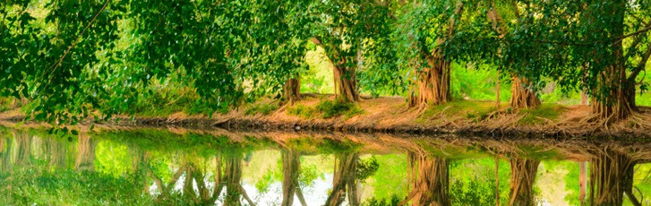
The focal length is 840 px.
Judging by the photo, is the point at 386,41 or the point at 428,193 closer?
the point at 428,193

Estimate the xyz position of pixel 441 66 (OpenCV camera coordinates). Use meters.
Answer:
(3.55, -1.11, 25.63)

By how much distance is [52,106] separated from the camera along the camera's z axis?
678 centimetres

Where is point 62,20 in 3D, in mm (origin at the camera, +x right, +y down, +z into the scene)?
(-2271, -714, 7248)

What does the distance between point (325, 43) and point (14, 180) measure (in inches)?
201

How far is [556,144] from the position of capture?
18.9 m

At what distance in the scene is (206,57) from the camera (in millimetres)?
8179

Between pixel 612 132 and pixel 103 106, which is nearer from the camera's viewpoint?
pixel 103 106

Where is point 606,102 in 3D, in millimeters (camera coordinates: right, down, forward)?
(6503, -10, 19424)

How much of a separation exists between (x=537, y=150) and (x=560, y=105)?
749cm

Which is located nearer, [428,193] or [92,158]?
[428,193]

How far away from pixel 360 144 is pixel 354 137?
3.52 m

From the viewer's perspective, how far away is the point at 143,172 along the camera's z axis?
42.9 ft

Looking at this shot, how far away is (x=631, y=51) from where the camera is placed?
57.7 feet

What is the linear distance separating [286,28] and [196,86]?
7.95 ft

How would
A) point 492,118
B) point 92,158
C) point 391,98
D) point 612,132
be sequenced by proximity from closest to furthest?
point 92,158 → point 612,132 → point 492,118 → point 391,98

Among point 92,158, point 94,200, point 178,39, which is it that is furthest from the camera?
point 92,158

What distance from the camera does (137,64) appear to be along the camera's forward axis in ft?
27.1

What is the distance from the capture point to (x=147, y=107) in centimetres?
3524

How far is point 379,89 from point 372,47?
5.20 meters

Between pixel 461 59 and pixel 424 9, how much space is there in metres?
1.22

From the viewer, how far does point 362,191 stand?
1023cm

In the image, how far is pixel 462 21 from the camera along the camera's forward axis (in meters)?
18.5
